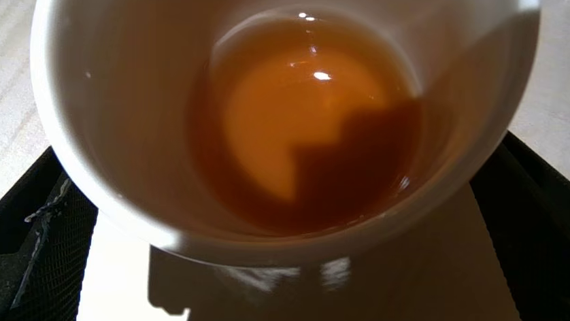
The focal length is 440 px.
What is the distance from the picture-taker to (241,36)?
128mm

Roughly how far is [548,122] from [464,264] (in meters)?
0.06

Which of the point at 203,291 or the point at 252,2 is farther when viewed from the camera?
the point at 203,291

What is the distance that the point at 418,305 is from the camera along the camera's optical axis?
0.484 feet

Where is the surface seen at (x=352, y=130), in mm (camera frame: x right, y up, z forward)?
(19, 9, 132)

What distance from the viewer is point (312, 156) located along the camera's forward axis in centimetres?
13.3

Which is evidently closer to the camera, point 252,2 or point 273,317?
point 252,2

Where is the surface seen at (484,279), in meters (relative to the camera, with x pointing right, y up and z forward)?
(0.064, -0.038, 0.148)

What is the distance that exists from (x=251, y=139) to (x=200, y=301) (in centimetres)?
6.1

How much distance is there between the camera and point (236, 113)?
134mm

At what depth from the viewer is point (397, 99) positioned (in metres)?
0.13

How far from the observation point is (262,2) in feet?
0.39

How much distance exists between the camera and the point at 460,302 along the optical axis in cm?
14.7

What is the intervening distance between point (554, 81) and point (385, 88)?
0.07 m

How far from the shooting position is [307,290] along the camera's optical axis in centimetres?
15.1
